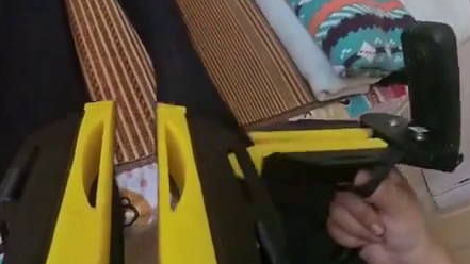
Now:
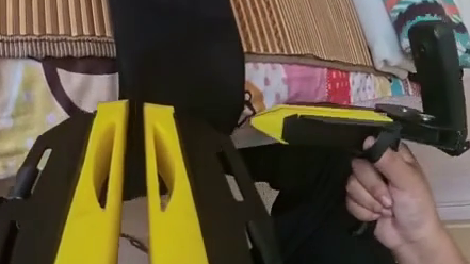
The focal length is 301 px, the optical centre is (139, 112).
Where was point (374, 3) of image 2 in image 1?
[300, 36]
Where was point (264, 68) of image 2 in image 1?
[138, 173]
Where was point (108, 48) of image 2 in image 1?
out of view
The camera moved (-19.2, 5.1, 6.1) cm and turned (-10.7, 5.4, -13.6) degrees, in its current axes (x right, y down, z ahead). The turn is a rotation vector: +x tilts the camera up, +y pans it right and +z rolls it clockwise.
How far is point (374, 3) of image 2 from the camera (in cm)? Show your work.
Match in image 1: (300, 36)
Lens distortion: too large to triangulate
Depth by eye ≈ 53.0 cm
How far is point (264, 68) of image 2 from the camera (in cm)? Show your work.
Match in image 1: (138, 173)
Lens distortion: too large to triangulate
Depth by eye ≈ 32.8 cm
